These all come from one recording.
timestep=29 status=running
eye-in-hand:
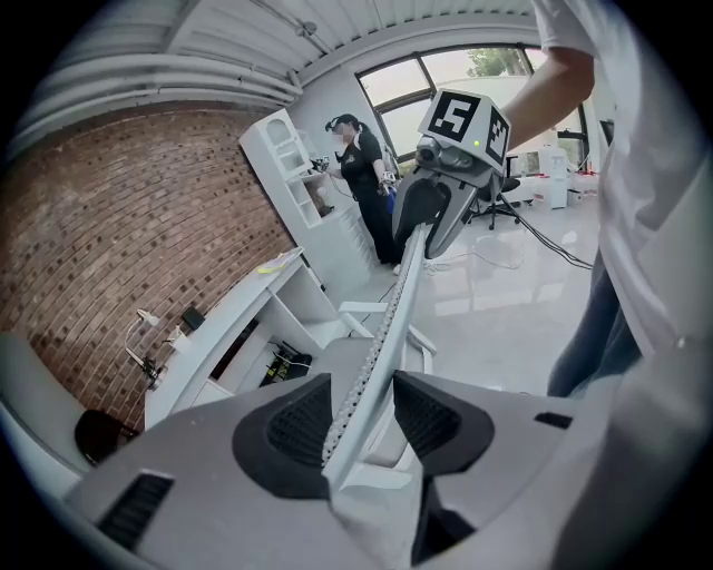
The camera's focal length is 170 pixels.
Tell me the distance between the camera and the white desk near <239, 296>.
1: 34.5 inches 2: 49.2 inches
1
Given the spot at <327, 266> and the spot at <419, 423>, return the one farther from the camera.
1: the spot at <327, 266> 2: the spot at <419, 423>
1
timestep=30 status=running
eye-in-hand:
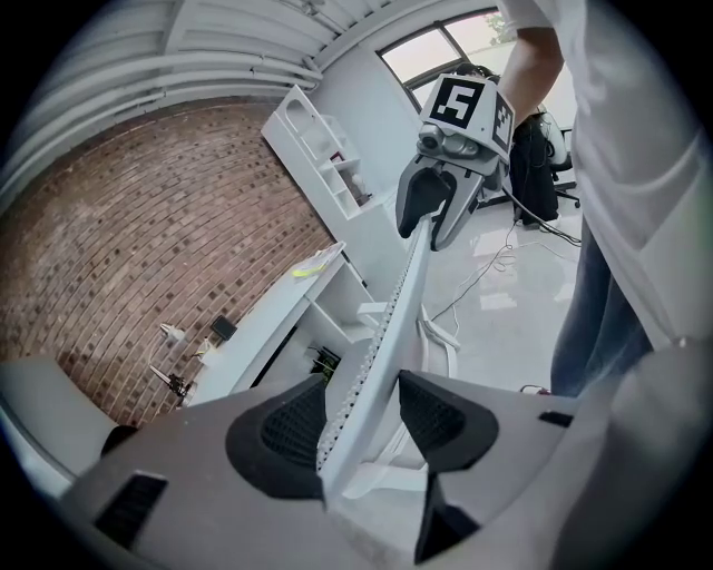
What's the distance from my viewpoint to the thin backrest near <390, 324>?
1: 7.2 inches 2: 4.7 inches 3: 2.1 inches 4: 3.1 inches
2
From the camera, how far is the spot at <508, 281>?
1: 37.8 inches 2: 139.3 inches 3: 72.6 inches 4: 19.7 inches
1
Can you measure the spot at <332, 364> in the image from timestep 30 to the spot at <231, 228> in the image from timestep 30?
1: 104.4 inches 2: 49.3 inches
2
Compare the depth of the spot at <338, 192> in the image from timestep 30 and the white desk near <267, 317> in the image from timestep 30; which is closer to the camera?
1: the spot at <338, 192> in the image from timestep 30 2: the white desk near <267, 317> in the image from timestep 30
2
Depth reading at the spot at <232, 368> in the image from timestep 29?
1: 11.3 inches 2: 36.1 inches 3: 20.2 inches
2
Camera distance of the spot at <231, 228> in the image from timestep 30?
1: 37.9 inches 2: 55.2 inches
1
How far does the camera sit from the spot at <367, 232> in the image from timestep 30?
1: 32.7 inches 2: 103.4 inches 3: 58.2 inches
3
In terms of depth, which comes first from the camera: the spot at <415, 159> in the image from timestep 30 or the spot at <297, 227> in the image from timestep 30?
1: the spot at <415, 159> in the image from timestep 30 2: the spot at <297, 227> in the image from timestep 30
1
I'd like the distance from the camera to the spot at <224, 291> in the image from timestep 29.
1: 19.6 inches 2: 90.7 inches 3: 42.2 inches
3
